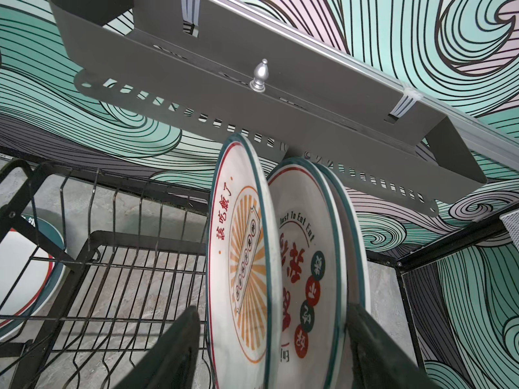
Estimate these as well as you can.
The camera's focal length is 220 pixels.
left or right: the upright sunburst plate near (246, 270) position relative to gripper in the image?
left

what side of the red-lettered plate near (302, 270) is the gripper on, horizontally speaking, in this image?
left

Advancing 0.13 metres: do the gripper fingertips stop short of the red-lettered plate near (302, 270)?
no

